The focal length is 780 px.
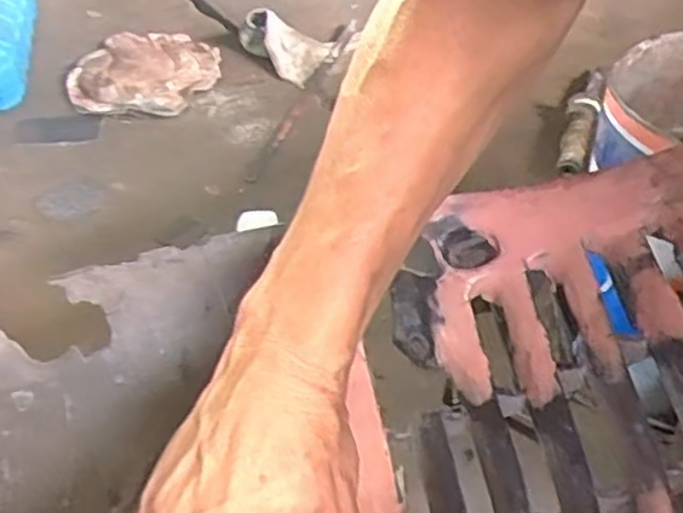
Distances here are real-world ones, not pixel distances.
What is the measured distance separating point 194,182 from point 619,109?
0.38 meters

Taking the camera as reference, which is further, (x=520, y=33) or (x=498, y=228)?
(x=498, y=228)

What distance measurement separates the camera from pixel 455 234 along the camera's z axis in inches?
14.69

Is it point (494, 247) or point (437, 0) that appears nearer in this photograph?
point (437, 0)

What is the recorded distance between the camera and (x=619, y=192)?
340 millimetres

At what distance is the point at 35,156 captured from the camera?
706mm

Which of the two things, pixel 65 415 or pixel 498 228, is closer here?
pixel 498 228

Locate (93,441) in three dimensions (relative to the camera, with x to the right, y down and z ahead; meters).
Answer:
(-0.131, 0.098, 0.417)

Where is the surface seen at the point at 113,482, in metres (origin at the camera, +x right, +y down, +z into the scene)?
(-0.121, 0.120, 0.417)

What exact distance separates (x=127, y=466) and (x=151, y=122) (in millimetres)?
407

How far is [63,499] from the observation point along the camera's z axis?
16.48 inches

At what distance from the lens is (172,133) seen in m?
0.73

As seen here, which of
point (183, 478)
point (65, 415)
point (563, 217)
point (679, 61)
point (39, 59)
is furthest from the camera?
point (39, 59)

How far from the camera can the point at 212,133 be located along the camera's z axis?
2.411 feet

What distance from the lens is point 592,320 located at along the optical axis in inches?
13.03

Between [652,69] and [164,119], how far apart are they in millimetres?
451

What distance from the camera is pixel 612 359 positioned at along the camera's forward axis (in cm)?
32.1

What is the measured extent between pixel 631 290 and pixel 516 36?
118 mm

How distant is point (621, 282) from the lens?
0.34 metres

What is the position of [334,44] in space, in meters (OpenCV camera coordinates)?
(-0.007, -0.229, 0.840)

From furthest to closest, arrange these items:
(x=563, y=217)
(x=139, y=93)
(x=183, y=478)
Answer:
(x=139, y=93) → (x=563, y=217) → (x=183, y=478)

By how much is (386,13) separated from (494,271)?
13.0 cm

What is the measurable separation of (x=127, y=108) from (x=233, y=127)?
0.339 feet
